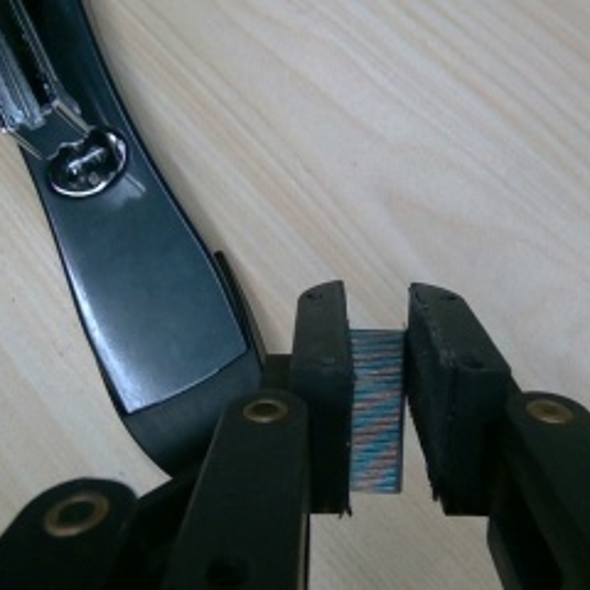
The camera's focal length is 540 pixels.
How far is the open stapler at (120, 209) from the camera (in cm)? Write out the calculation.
Actual size: about 4.0 cm
Edge pixels: (55, 237), (168, 189)
Apparent size = sqrt((168 - 55)^2 + (237 - 189)^2) = 123 px
Distance = focal length * actual size / apparent size = 540 * 4.0 / 123 = 17.6 cm
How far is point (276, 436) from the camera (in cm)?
6.7
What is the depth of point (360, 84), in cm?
19.4
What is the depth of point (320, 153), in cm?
19.0
